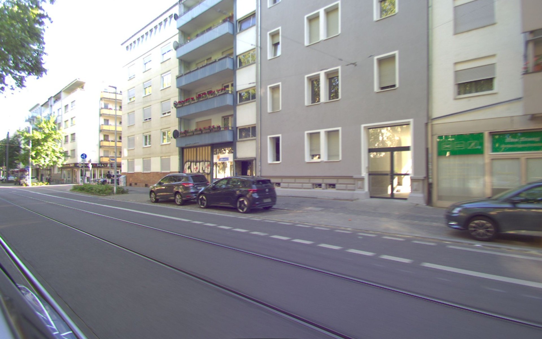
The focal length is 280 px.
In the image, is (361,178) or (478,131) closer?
(478,131)

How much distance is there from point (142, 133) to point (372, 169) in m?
25.8

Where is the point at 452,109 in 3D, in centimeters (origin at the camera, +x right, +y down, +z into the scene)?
(805, -247, 1222)

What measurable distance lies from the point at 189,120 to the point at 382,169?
17.9 m

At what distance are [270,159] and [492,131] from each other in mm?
11758

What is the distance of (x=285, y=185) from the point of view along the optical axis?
713 inches

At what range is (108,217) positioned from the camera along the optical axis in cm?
1041

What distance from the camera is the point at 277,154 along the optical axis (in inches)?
794

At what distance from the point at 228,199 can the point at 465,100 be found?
10.9m

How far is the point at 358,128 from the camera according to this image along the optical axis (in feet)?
48.6

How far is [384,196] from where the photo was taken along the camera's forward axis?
1669 cm

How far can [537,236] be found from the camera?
6.00 meters

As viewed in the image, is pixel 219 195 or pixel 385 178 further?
pixel 385 178

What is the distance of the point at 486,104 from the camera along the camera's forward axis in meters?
11.4

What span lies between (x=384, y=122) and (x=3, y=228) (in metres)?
15.2

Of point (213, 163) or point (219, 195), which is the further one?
point (213, 163)

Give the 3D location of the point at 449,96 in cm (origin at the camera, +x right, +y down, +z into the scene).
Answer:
(798, -305, 1230)

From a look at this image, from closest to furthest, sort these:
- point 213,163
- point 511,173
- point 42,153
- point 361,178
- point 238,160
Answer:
point 511,173 → point 361,178 → point 238,160 → point 213,163 → point 42,153

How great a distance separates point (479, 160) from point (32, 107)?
89.1 m

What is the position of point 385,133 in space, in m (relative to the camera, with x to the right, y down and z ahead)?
(7.25, -2.07, 17.18)

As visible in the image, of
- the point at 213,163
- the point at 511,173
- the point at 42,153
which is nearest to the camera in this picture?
the point at 511,173

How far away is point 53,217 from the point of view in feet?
33.8

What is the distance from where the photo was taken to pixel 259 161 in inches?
757
